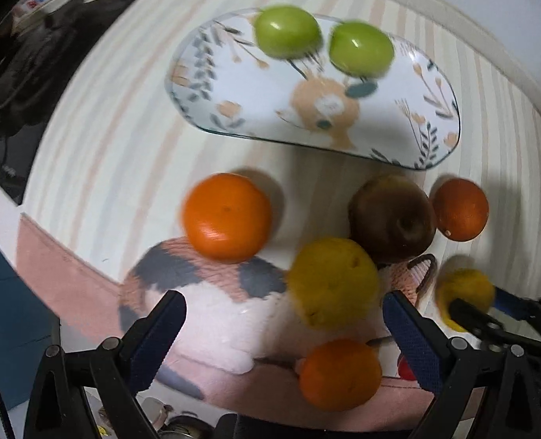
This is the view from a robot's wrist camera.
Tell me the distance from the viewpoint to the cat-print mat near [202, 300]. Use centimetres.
About 18.8 centimetres
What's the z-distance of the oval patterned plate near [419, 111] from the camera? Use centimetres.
About 19.0 centimetres
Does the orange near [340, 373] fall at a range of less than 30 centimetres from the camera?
Yes
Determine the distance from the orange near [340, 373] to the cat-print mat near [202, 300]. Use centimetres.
About 12.2 centimetres
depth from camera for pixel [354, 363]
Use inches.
About 5.5 inches
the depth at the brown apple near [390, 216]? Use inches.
About 5.4 inches
